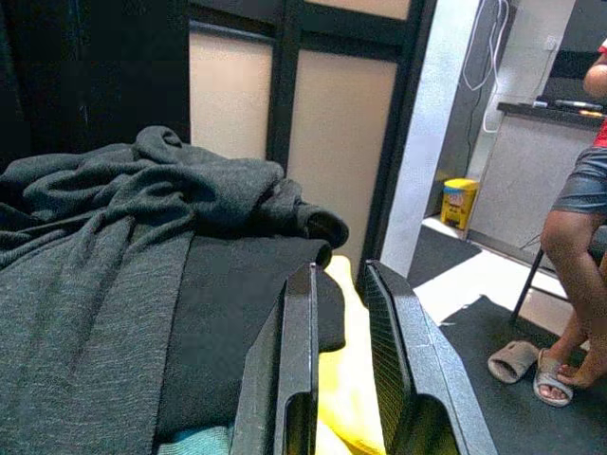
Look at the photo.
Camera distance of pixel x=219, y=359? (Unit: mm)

162 millimeters

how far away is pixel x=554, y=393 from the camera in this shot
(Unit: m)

1.082 meters

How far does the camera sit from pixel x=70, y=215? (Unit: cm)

23.7 centimeters

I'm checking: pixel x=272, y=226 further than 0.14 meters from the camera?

yes

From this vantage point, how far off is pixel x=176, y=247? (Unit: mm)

220 millimeters

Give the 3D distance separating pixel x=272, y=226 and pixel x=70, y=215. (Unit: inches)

5.0 inches

